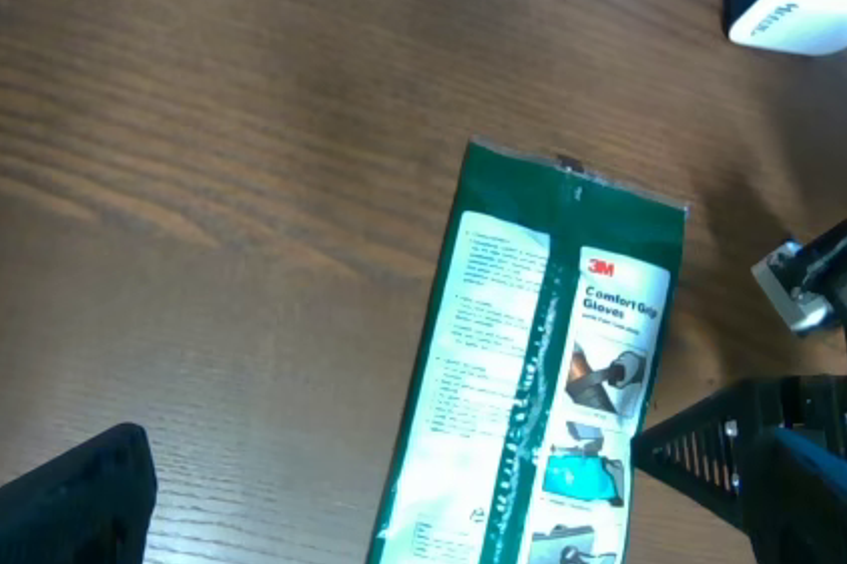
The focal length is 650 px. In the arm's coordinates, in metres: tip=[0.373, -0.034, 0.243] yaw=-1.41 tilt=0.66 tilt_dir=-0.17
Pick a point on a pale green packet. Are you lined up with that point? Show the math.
Pale green packet: pixel (506, 494)
Spot straight below the gripper: (318, 373)
Gap right in the picture ≈ 0.098 m
Gap up in the picture ≈ -0.063 m
Picture right, in the arm's axes = (cos(yaw), sin(yaw)) = (cos(-1.41), sin(-1.41)) = (0.160, -0.987)
Picture up, in the arm's axes = (-sin(yaw), cos(yaw)) = (0.987, 0.160)
Move = gap right · picture right + gap up · picture up = 0.098 · (0.160, -0.987) + (-0.063) · (0.987, 0.160) = (-0.047, -0.107) m
Goal = tip + move = (0.373, -0.034) + (-0.047, -0.107) = (0.326, -0.141) m
Length of the move = √((-0.047)² + (-0.107)²) = 0.117 m
Lined up (within 0.02 m)? 0.117 ≥ 0.02, so no
